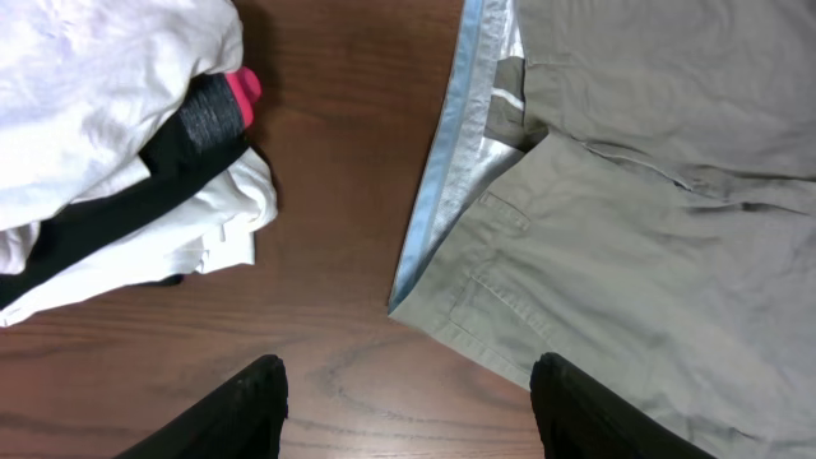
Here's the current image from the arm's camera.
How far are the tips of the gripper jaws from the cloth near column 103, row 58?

Around 248 mm to the cloth near column 103, row 58.

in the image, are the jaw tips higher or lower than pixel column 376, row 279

The jaw tips are lower in the image.

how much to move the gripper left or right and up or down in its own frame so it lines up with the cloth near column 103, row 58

Go 169 mm to the left and 58 mm up.

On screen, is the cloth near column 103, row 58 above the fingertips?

Yes.

